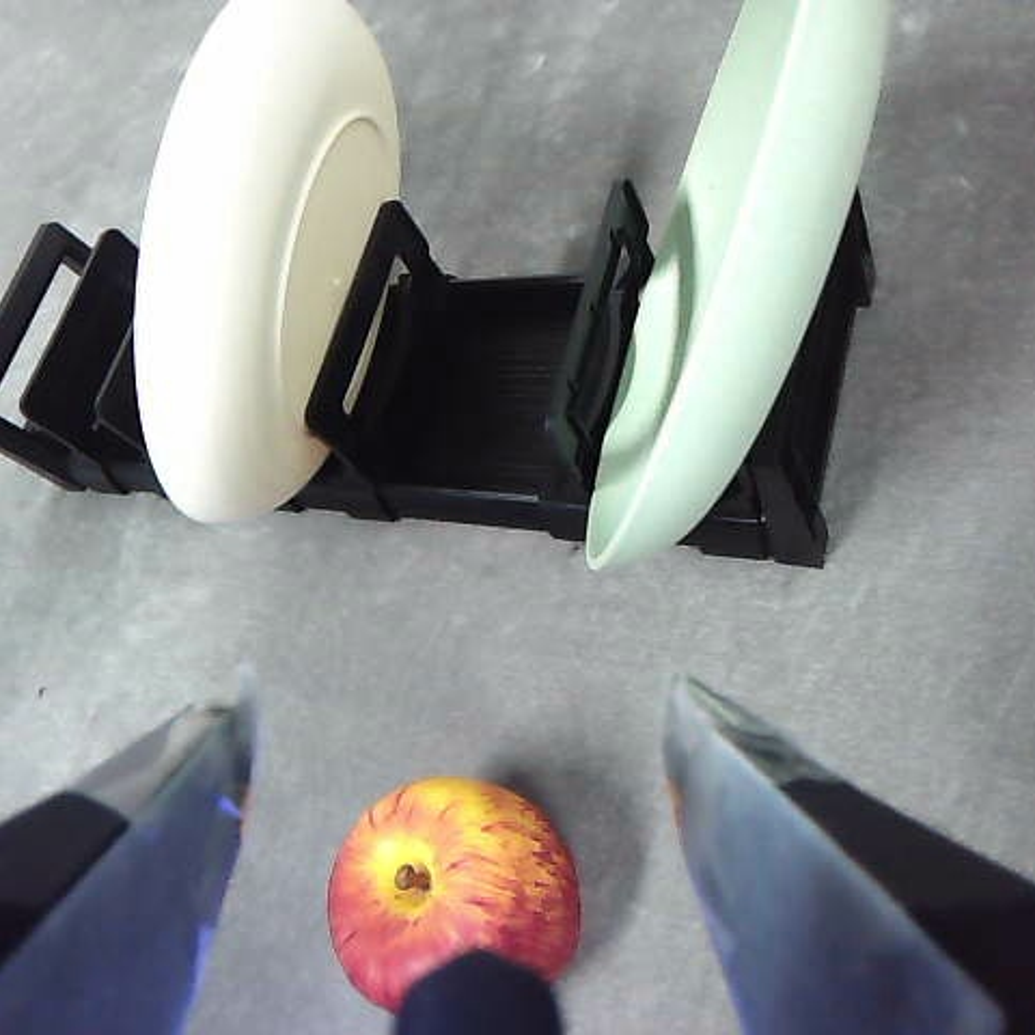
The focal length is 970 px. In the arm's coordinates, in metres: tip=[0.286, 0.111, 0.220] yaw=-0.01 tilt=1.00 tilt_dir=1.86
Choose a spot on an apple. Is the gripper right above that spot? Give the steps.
Apple: at (453, 867)
Where the gripper would land: (742, 938)
Offset right in the image ≈ -0.066 m
Offset up in the image ≈ 0.012 m
Image right, in the arm's axes = (cos(yaw), sin(yaw)) = (cos(-0.01), sin(-0.01)) = (1.000, -0.010)
Image up, in the arm's axes = (-sin(yaw), cos(yaw)) = (0.010, 1.000)
Move = offset right × image right + offset up × image up = -0.066 × (1.000, -0.010) + 0.012 × (0.010, 1.000) = (-0.066, 0.013) m
Target = tip + move = (0.286, 0.111) + (-0.066, 0.013) = (0.220, 0.124) m
Length of the move = √((-0.066)² + 0.013²) = 0.067 m
Lined up (within 0.02 m)? 0.067 ≥ 0.02, so no
